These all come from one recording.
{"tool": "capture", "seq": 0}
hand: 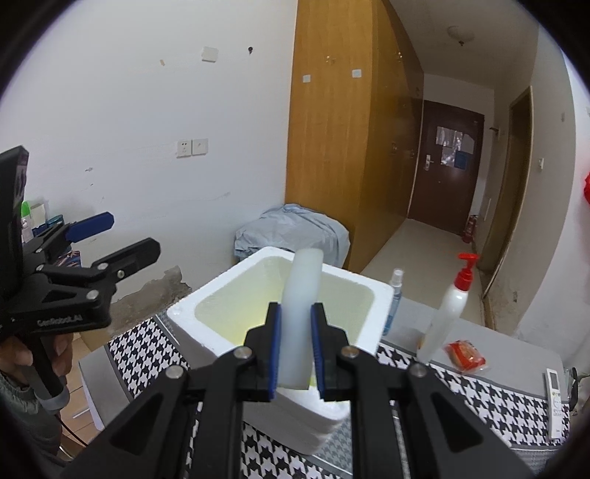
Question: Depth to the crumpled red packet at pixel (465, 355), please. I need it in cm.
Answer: 28.5 cm

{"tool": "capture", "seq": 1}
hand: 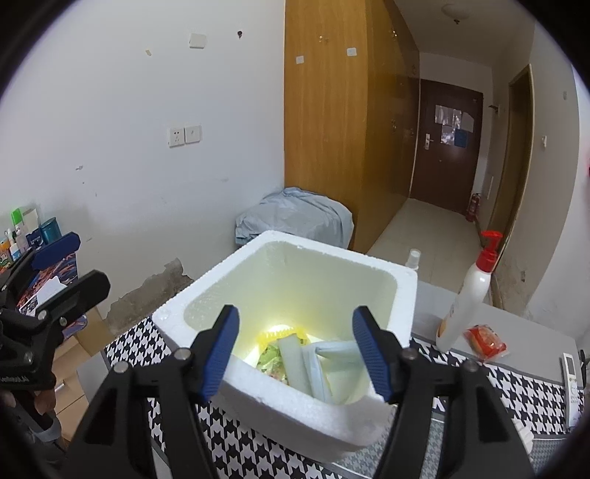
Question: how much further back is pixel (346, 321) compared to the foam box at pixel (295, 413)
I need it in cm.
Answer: 16.2 cm

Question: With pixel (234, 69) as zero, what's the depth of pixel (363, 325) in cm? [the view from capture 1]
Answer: -80.9 cm

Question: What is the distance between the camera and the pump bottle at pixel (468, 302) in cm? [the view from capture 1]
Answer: 22.8 cm

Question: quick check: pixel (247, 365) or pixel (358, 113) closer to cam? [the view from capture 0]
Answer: Pixel (247, 365)

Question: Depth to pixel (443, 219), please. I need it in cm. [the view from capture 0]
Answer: 307.8 cm

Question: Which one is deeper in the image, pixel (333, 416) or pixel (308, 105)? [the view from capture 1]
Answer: Pixel (308, 105)

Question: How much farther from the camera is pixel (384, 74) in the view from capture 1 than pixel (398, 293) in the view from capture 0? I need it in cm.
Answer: 78.1 cm

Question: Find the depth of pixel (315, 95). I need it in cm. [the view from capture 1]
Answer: 116.2 cm

